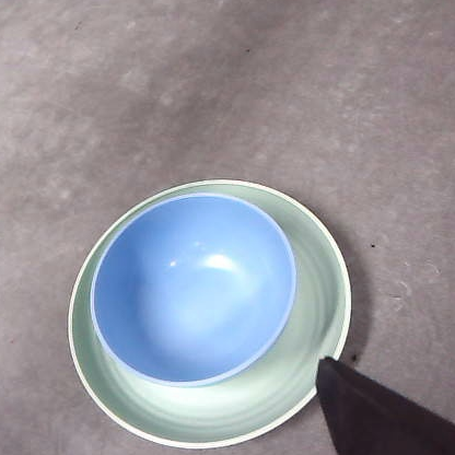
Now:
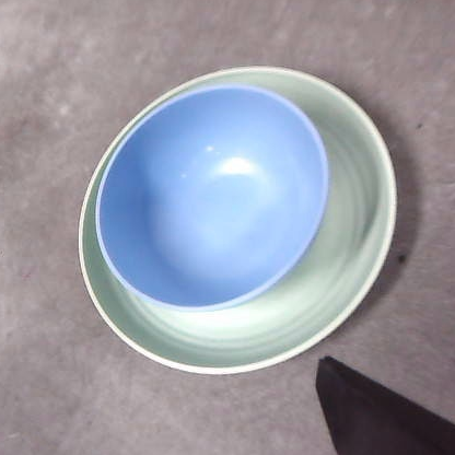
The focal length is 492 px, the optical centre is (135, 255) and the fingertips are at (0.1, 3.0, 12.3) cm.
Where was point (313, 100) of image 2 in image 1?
[286, 214]
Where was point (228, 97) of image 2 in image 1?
[216, 204]
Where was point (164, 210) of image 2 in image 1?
[152, 291]
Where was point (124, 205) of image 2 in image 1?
[116, 282]
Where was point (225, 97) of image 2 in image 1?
[214, 204]
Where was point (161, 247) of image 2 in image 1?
[145, 324]
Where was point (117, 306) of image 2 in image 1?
[99, 377]
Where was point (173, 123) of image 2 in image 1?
[167, 218]
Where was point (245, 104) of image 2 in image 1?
[230, 211]
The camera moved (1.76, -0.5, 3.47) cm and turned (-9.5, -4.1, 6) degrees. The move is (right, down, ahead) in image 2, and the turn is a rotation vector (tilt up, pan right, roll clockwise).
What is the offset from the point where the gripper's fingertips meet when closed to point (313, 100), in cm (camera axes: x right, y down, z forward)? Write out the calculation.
In image 1: (286, 214)
Lens distortion: small
Corrected for the turn = (286, 214) rotated by (9.5, 4.1, -6) degrees = (321, 109)
Parallax in y = 109 - 100 = 9 px, too small to triangulate
Depth ≈ 30.9 cm
Right of the camera = (x - centre x) × depth / focal length = (313 - 135) × 30.9 / 492 = 11.2 cm
Down from the camera = (y - centre y) × depth / focal length = (100 - 255) × 30.9 / 492 = -9.7 cm
From the fingertips = (right, down, depth) - fingertips = (11.2, -9.7, 30.9) - (0.1, 3.0, 12.3) = (11.1, -12.7, 18.6) cm
Between the fingers? no
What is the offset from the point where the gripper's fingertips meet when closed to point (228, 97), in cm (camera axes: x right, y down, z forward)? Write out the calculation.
In image 1: (216, 204)
Lens distortion: small, but the point shifts too little to triangulate reliably
Depth ≈ 30.0 cm
Right of the camera = (x - centre x) × depth / focal length = (228 - 135) × 30.0 / 492 = 5.7 cm
Down from the camera = (y - centre y) × depth / focal length = (97 - 255) × 30.0 / 492 = -9.6 cm
From the fingertips = (right, down, depth) - fingertips = (5.7, -9.6, 30.0) - (0.1, 3.0, 12.3) = (5.6, -12.6, 17.7) cm
Between the fingers? no
